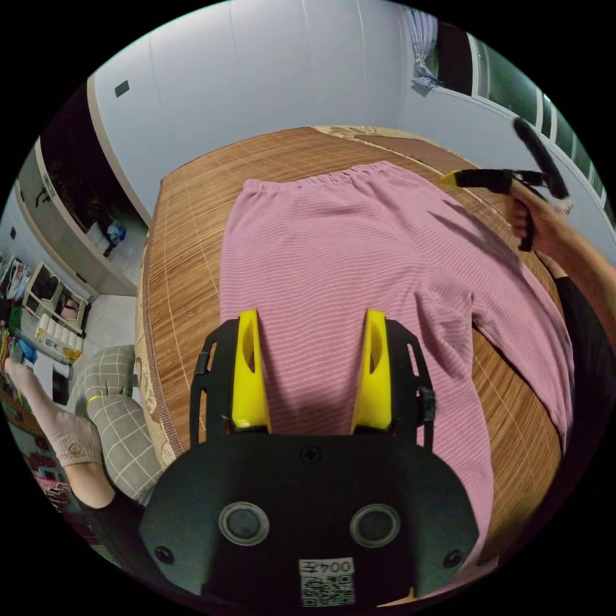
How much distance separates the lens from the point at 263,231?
0.25 m

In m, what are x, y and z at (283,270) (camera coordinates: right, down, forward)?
(-0.034, -0.051, 0.209)

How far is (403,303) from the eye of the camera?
7.21 inches

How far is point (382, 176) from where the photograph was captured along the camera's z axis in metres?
0.31

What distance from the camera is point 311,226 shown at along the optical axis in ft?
0.82

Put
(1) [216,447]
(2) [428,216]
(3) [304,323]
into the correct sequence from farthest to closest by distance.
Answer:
1. (2) [428,216]
2. (3) [304,323]
3. (1) [216,447]

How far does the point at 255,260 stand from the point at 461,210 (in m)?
0.41

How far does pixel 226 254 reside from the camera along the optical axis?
225 millimetres

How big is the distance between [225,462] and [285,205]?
0.33 metres

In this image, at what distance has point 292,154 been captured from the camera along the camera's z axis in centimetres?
43.6

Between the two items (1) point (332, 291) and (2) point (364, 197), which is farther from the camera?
(2) point (364, 197)

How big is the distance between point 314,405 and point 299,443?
0.315 feet

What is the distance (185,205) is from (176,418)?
45.9 cm

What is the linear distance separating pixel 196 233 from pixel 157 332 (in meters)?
0.19

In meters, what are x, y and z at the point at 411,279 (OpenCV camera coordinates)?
(0.119, -0.041, 0.195)

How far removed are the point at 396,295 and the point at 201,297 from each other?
0.24 meters

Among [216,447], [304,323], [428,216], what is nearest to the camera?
[216,447]

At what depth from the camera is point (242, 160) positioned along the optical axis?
45.2 cm

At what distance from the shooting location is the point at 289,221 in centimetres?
25.9

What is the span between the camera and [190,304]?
0.20 meters

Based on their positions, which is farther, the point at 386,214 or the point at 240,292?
the point at 386,214

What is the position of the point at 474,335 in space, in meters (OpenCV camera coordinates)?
(0.193, 0.026, 0.162)

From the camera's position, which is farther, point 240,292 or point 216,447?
point 240,292
